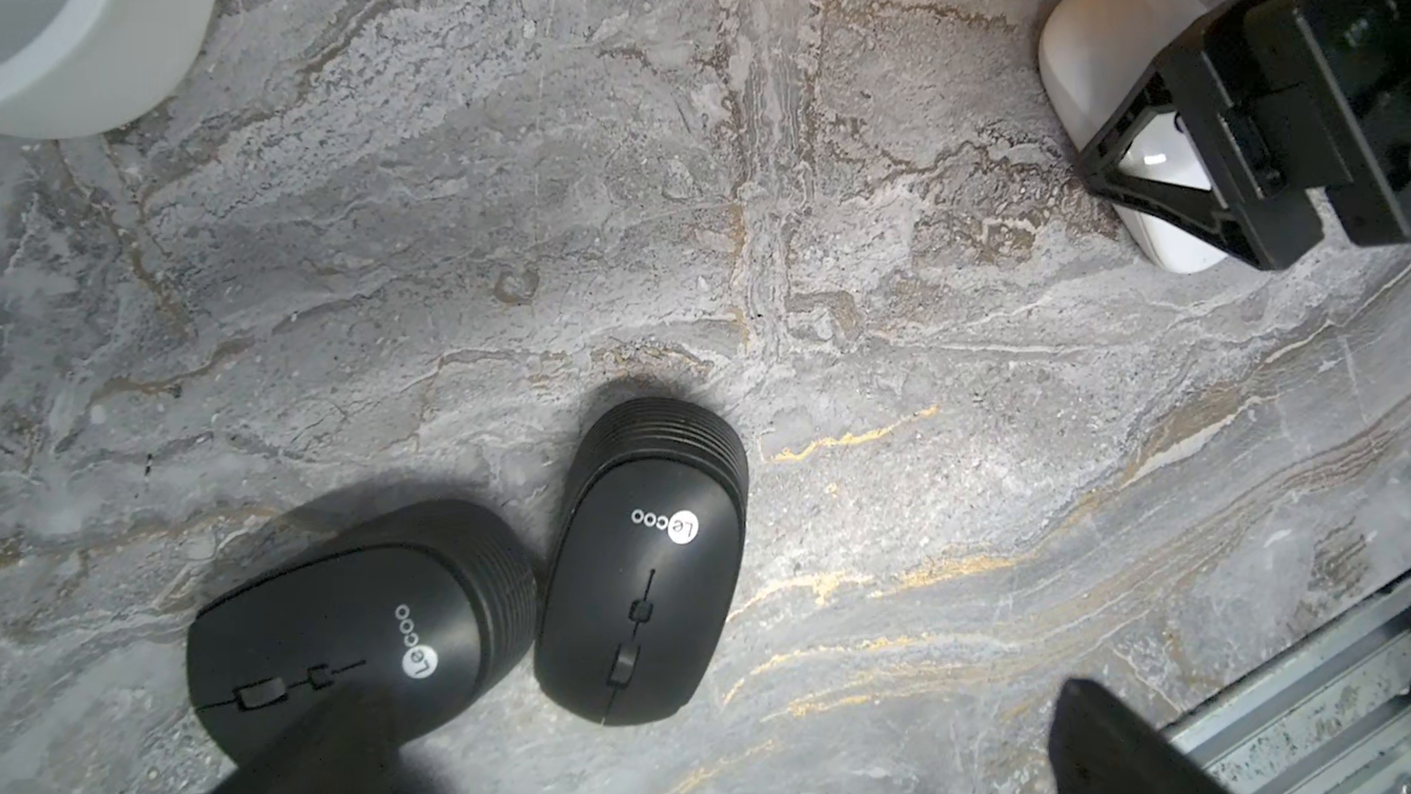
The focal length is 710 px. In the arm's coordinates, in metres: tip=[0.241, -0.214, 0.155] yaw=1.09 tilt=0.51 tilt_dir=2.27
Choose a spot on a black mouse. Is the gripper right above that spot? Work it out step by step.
Black mouse: at (648, 553)
Going straight down, the gripper lands at: (644, 517)
Error right in the image: about 0.001 m
Error up in the image: about -0.010 m
Image right, in the arm's axes = (cos(yaw), sin(yaw)) = (cos(1.09), sin(1.09)) = (0.462, 0.887)
Image up, in the arm's axes = (-sin(yaw), cos(yaw)) = (-0.887, 0.462)
Move = error right * image right + error up * image up = 0.001 * (0.462, 0.887) + (-0.010) * (-0.887, 0.462) = (0.009, -0.004) m
Target = tip + move = (0.241, -0.214) + (0.009, -0.004) = (0.250, -0.218) m
Length of the move = sqrt(0.009^2 + (-0.004)^2) = 0.010 m
Lined up (within 0.02 m)? 0.010 < 0.02, so yes
